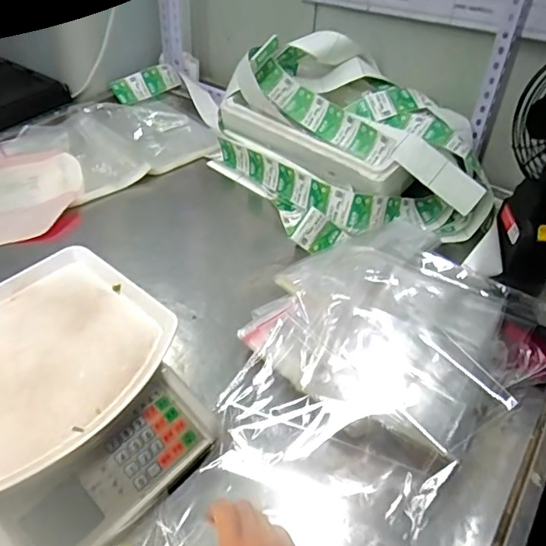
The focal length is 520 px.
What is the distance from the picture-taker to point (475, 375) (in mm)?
614

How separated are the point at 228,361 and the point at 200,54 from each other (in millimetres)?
972

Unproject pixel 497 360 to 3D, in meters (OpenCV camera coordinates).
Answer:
(0.287, 0.112, 0.671)

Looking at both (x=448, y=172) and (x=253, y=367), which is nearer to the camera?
(x=253, y=367)

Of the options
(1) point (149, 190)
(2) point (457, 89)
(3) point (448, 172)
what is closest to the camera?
(3) point (448, 172)

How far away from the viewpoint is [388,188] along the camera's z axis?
95.4cm

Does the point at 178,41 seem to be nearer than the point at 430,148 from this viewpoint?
No

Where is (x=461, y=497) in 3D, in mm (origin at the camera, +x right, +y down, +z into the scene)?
(209, 249, 582)

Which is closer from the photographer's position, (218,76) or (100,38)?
(100,38)

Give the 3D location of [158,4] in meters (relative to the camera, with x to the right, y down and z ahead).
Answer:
(-0.263, -0.615, 1.204)

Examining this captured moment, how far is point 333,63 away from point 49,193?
598 millimetres

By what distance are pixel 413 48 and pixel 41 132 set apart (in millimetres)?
772

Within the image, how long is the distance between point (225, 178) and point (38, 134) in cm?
40.1

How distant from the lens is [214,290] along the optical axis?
821 millimetres

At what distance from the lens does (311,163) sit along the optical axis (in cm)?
95.4

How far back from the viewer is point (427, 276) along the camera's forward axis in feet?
2.446

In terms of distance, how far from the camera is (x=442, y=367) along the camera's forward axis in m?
0.633

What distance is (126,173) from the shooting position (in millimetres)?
1004

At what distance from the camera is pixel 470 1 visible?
2.938ft

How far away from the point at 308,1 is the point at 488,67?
42.8cm

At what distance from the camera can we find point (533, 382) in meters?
0.689

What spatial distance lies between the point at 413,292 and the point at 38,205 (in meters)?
0.660

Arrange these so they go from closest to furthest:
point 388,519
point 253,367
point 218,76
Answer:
point 388,519, point 253,367, point 218,76
